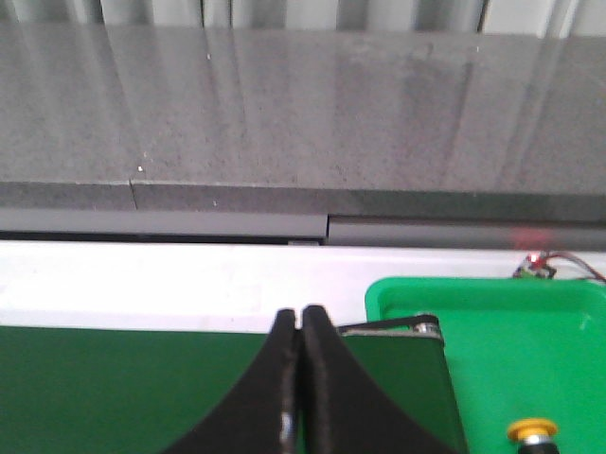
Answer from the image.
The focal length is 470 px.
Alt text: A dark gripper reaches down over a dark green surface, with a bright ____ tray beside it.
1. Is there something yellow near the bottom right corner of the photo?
Yes, a small round piece
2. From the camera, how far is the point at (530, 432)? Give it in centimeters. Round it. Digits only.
36
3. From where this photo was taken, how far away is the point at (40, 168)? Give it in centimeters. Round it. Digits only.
53
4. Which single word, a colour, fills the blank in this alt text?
Green
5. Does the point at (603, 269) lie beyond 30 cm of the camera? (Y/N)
Y.
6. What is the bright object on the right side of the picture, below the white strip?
A green tray
